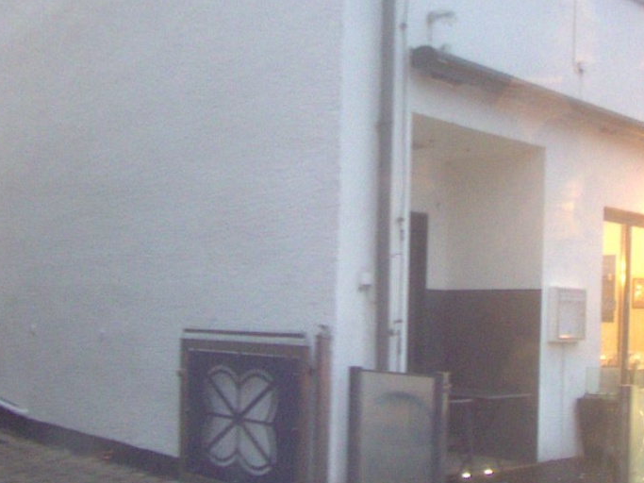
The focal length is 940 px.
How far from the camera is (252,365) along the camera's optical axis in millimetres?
7309

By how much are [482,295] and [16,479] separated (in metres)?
4.61

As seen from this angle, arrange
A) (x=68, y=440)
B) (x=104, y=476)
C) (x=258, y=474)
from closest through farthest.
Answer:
(x=258, y=474), (x=104, y=476), (x=68, y=440)

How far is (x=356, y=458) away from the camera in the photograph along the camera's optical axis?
6435mm

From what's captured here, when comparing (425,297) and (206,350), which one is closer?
(206,350)

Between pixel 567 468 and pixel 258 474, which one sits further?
pixel 567 468

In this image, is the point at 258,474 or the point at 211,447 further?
the point at 211,447

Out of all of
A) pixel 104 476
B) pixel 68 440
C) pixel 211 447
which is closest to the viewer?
pixel 211 447

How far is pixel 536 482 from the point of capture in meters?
7.14

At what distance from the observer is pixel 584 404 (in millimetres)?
8808

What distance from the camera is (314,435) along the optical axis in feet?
22.1

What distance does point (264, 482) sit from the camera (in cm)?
702

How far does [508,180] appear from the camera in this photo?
8.91 metres

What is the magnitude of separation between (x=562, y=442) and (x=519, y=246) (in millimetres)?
1797

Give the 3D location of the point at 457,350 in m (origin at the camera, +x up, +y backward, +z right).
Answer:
(-1.03, -9.17, 1.32)

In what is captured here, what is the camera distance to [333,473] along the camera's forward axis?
6512 mm

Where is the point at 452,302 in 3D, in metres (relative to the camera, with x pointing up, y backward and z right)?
(-0.58, -9.23, 1.27)

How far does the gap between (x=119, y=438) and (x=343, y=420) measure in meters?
3.53

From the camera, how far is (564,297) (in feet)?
28.5

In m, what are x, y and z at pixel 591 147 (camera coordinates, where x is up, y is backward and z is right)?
(0.84, -9.17, 2.56)

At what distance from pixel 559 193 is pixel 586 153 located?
0.62m

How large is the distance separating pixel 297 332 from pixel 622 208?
4.37 metres

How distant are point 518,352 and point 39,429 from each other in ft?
19.2
